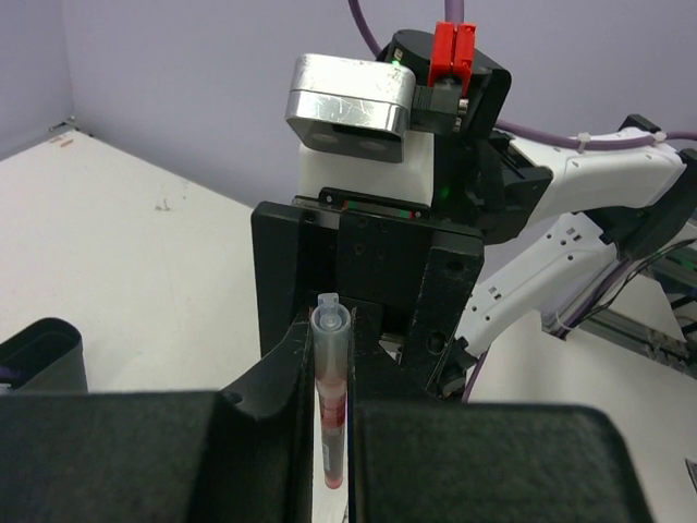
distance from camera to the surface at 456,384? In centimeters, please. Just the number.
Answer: 49.4
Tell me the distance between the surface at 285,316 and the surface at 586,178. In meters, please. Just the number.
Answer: 0.272
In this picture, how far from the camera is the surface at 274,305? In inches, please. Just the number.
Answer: 7.4
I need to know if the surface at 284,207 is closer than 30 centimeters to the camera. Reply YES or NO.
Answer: YES.
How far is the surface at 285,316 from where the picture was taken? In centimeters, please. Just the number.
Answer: 18.9
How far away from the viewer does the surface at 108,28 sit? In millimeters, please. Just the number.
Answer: 721
